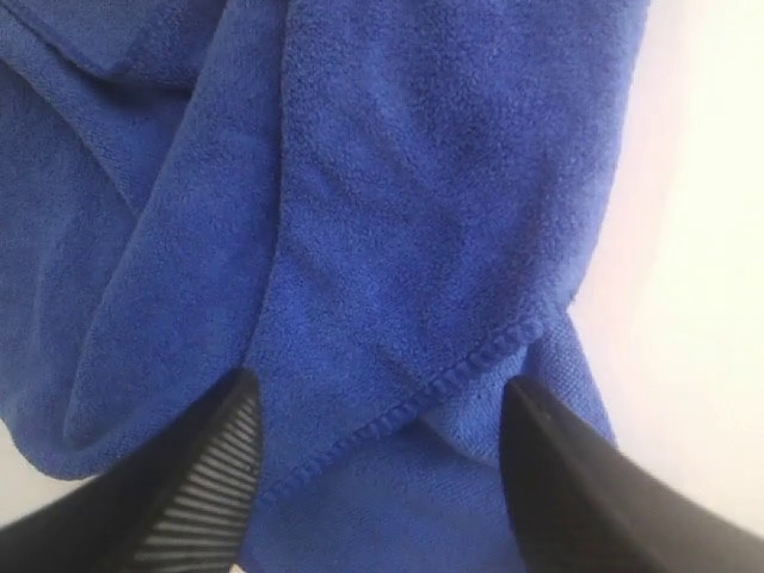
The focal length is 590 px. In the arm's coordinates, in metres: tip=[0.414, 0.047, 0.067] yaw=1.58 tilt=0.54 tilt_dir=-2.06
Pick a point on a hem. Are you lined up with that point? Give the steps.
Hem: at (478, 364)
Going straight down, the gripper lands at: (449, 369)
Error right in the picture ≈ 0.007 m
Error up in the picture ≈ 0.003 m
Picture right, in the arm's axes = (cos(yaw), sin(yaw)) = (cos(1.58), sin(1.58)) = (-0.009, 1.000)
Picture up, in the arm's axes = (-sin(yaw), cos(yaw)) = (-1.000, -0.009)
Move = error right × picture right + error up × picture up = 0.007 × (-0.009, 1.000) + 0.003 × (-1.000, -0.009) = (-0.003, 0.007) m
New position = tip + move = (0.414, 0.047) + (-0.003, 0.007) = (0.411, 0.054) m
Distance to move = √((-0.003)² + 0.007²) = 0.008 m
Lined up (within 0.02 m)? 0.008 < 0.02, so yes
